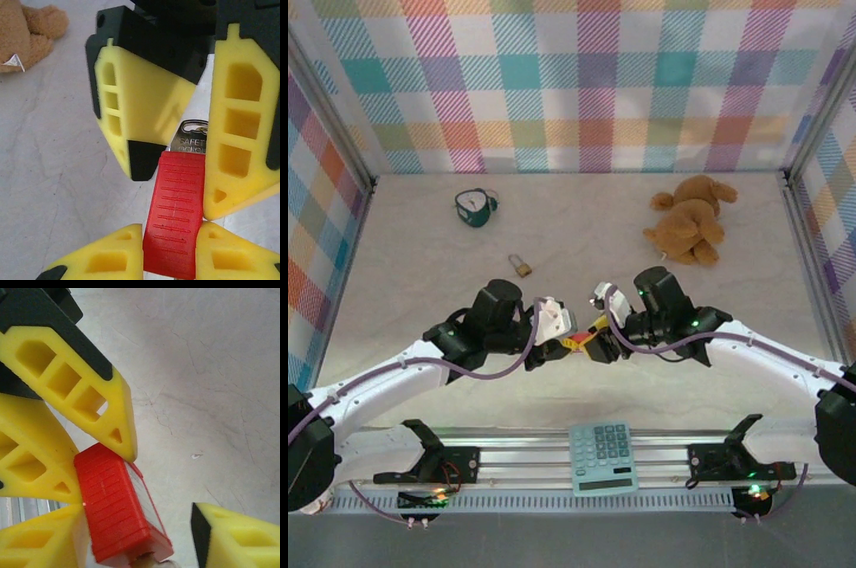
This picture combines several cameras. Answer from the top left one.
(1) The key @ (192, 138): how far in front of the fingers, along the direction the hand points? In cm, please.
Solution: Approximately 3.0 centimetres.
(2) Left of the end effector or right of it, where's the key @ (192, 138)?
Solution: Easy: right.
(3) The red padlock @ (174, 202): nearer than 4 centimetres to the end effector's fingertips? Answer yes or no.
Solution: yes
